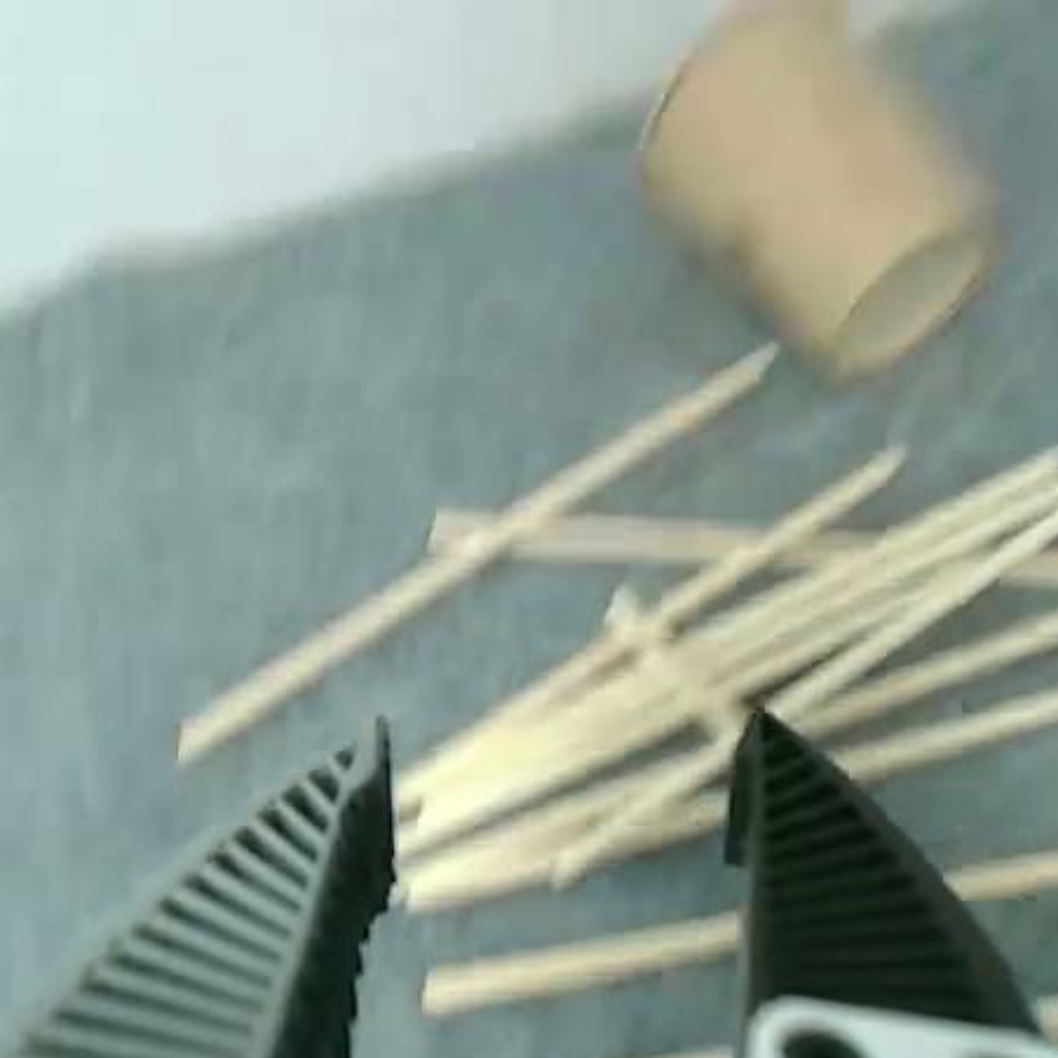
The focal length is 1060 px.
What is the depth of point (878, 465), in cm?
28.2
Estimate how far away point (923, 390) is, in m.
0.304
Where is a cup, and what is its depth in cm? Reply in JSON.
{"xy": [817, 198], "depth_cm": 27.7}
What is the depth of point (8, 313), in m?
0.400
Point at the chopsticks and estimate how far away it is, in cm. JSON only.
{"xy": [768, 681], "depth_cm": 26.4}
